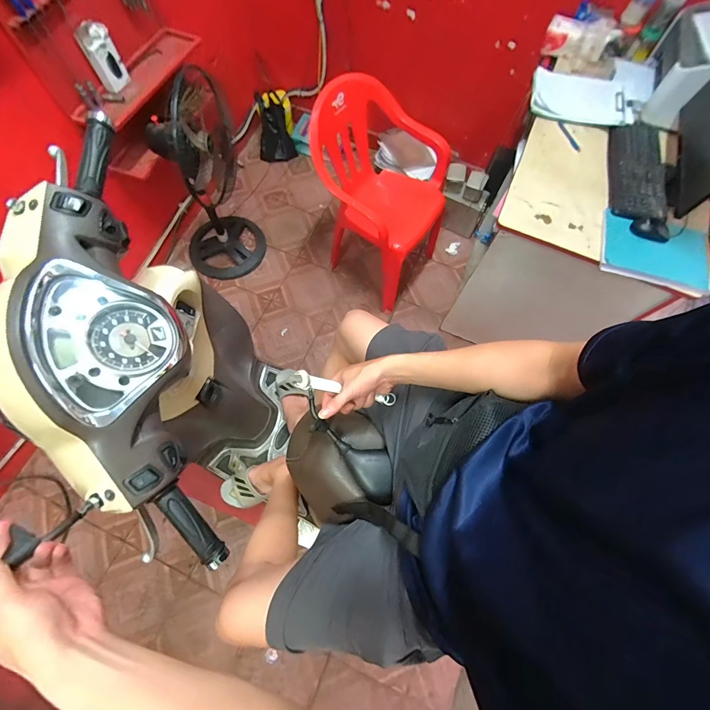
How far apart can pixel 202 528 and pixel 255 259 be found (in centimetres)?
167.0

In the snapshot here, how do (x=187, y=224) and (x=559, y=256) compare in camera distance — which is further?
(x=187, y=224)

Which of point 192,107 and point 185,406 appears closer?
point 185,406

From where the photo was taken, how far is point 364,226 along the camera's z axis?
54.60 inches

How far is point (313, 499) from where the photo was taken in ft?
2.231

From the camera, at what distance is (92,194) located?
0.476 m

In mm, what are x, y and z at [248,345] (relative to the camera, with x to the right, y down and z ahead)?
(-325, -29, 1036)

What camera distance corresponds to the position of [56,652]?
0.942ft

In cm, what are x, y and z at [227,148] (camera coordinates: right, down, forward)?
(-54.1, -87.4, 143.6)

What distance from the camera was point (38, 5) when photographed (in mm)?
1063

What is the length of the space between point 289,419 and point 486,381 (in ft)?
2.237

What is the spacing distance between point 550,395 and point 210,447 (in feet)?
3.183

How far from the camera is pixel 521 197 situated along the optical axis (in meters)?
1.027

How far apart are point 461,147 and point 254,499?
83.58 inches

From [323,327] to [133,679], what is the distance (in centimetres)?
147.1

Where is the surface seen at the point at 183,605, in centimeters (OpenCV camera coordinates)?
(-64.0, 93.7, 126.8)

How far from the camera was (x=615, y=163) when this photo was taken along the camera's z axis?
1.087m

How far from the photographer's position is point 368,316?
76.4 centimetres

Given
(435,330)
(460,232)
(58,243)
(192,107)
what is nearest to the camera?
(58,243)

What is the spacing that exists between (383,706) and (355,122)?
6.977ft

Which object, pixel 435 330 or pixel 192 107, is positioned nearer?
pixel 192 107

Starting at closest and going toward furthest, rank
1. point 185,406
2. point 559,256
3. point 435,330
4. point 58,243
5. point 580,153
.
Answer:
point 58,243 < point 185,406 < point 559,256 < point 580,153 < point 435,330

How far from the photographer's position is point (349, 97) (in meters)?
1.278
